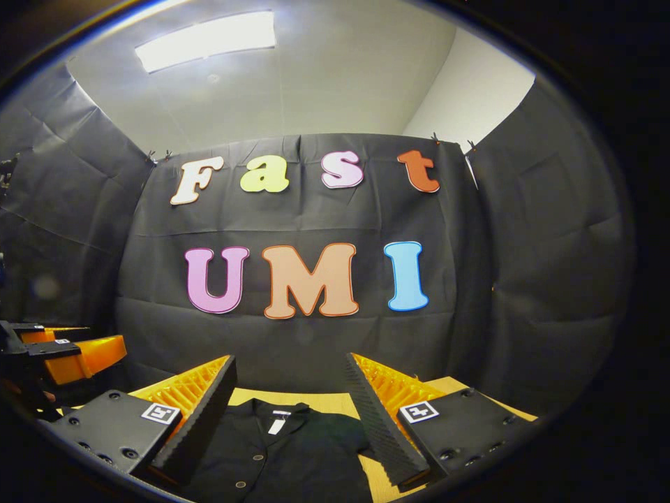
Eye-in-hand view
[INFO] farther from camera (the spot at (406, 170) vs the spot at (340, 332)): spot at (406, 170)
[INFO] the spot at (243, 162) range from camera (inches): 40.4
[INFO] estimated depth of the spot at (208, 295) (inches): 31.3
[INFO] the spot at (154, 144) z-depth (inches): 67.2
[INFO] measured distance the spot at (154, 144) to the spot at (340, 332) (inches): 108.8
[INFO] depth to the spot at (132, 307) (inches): 28.7
